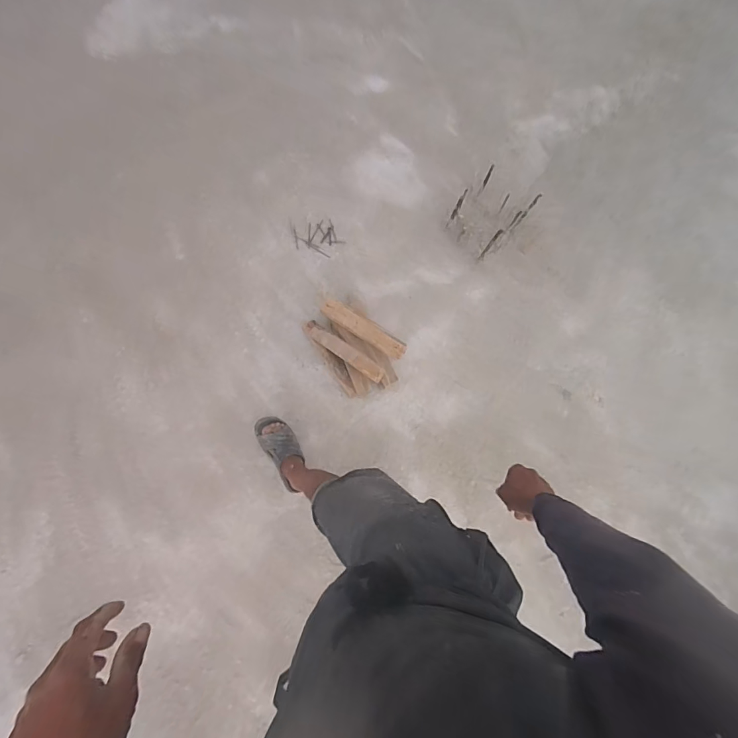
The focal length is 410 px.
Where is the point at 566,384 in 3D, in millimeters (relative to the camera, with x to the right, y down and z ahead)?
(763, 60, 1591)

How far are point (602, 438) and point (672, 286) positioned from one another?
683 millimetres

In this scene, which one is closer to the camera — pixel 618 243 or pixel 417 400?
pixel 417 400

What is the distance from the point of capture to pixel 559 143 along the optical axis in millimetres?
1774

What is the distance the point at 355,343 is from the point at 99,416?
39.60 inches

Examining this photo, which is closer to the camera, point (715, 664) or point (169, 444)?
point (715, 664)

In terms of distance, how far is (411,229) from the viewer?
66.30 inches

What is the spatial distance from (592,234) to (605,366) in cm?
56.6

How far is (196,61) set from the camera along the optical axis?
190.3 cm

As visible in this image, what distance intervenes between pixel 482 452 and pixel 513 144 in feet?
4.55

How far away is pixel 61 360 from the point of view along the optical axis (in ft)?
5.21

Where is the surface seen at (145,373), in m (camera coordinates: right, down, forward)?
(-0.863, 0.019, 1.593)

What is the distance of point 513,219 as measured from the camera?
1562 mm

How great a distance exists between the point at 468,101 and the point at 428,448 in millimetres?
1506

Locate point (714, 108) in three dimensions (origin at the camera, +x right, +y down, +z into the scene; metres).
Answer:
(1.569, -1.181, 1.874)

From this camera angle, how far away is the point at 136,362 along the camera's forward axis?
159.6 cm

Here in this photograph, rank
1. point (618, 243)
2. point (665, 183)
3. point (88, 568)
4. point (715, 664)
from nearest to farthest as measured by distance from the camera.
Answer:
point (715, 664) < point (88, 568) < point (618, 243) < point (665, 183)

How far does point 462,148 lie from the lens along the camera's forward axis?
1755 millimetres

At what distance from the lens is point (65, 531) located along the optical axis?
1469 millimetres

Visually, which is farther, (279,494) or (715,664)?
(279,494)

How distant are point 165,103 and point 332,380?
1564 mm

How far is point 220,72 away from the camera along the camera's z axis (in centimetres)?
192.7

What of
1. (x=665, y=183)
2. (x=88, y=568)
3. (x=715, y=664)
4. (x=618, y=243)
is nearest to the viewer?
(x=715, y=664)
